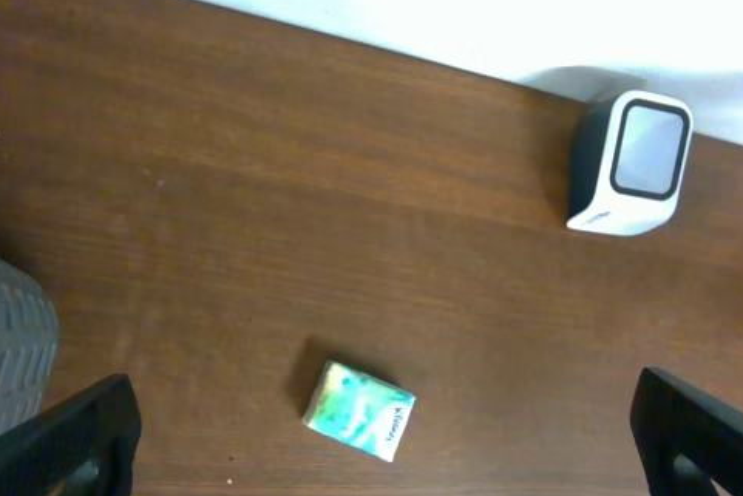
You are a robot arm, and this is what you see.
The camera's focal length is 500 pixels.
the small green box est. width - 5.2 centimetres.
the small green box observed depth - 38.8 centimetres.
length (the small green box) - 7.7 centimetres.
